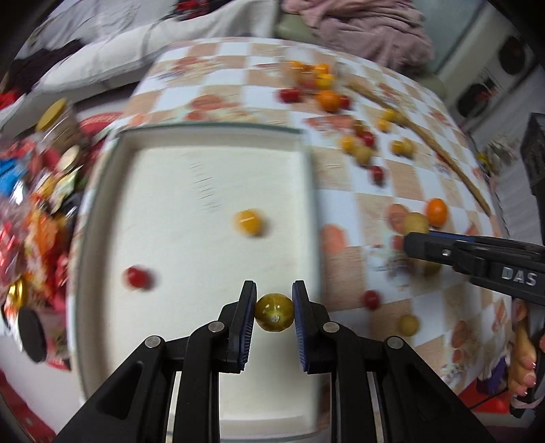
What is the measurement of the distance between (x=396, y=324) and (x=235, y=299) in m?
0.17

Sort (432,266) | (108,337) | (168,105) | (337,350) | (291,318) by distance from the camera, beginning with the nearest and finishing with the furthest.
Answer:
(337,350) < (291,318) < (108,337) < (432,266) < (168,105)

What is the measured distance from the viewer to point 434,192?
0.855 ft

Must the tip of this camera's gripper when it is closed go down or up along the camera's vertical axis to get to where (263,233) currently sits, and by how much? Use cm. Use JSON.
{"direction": "up", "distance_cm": 3.4}

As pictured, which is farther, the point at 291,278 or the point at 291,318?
the point at 291,278

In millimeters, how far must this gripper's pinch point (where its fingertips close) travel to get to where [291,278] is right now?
56

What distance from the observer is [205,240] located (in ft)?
0.59

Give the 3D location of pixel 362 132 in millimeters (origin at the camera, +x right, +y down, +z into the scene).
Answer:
(123, -140, 251)

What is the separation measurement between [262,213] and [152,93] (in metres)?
0.28

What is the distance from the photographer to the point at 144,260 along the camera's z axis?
0.17 metres

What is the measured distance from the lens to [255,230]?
179 mm

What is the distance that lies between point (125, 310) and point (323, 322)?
6.83 inches

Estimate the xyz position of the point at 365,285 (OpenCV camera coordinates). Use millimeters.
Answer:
(93, 53, 196)

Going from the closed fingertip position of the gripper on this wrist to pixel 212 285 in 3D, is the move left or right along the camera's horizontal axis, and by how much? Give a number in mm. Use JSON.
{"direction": "left", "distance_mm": 53}

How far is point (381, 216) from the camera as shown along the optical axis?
22.5cm

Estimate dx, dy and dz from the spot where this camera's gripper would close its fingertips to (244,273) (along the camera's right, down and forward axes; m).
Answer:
(-0.026, 0.000, 0.048)

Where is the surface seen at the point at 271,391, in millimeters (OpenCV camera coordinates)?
(-3, 141, 148)

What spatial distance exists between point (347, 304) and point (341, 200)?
0.11 metres

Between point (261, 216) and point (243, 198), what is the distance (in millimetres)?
25

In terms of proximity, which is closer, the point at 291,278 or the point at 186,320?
the point at 186,320

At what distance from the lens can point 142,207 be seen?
0.18 meters

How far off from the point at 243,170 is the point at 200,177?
4.5cm

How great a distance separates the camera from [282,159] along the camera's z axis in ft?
0.74

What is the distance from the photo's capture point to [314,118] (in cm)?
26.0

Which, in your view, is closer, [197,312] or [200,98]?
[197,312]

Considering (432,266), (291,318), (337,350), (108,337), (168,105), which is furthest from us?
(168,105)

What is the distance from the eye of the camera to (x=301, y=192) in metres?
0.21
